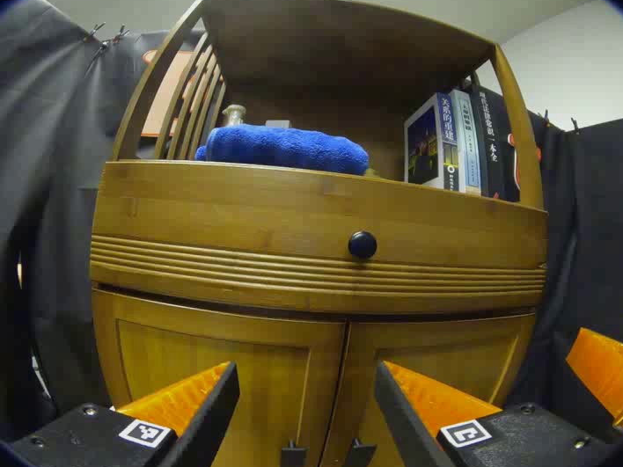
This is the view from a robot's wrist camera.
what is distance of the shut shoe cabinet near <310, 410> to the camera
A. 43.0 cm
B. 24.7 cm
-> B.
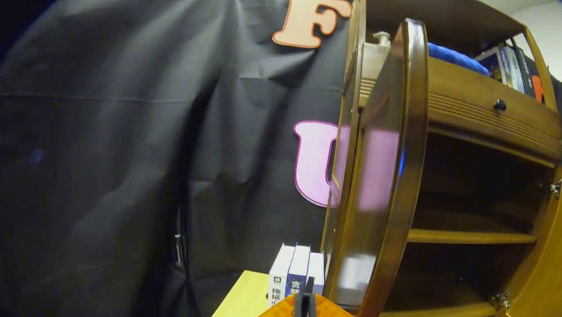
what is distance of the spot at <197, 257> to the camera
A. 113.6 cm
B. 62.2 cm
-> B.
